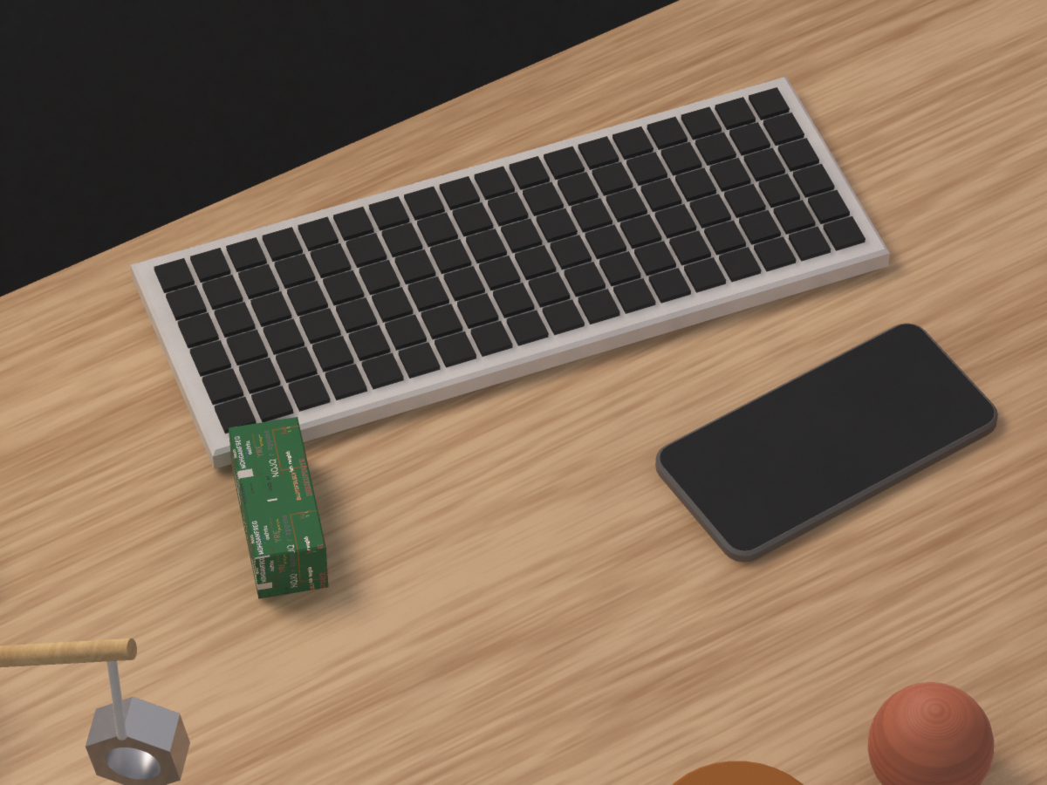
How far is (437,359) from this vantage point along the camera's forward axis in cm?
194.5

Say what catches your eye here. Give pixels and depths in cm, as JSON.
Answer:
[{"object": "ball", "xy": [930, 738], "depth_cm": 176.0}, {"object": "keyboard", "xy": [507, 267], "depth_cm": 197.8}]

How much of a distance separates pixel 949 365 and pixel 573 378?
18.5cm

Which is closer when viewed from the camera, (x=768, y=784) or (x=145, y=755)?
(x=145, y=755)

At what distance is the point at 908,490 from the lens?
1913 mm

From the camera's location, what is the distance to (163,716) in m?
1.438

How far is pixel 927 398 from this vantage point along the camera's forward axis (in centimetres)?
193.8

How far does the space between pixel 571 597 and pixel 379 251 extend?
0.222 metres

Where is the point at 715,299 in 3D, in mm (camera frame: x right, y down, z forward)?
(96, -46, 1970)

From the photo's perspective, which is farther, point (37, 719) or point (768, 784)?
point (37, 719)

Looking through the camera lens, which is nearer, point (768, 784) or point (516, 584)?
point (768, 784)

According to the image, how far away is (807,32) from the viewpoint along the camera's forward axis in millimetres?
2103

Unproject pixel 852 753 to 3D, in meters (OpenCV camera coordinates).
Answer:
(0.151, 0.166, 1.819)

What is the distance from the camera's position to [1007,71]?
2.086m

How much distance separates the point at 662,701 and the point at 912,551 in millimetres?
149

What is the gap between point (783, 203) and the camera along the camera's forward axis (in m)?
2.009

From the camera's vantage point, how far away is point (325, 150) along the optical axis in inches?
97.98

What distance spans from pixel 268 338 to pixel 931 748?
40.5cm
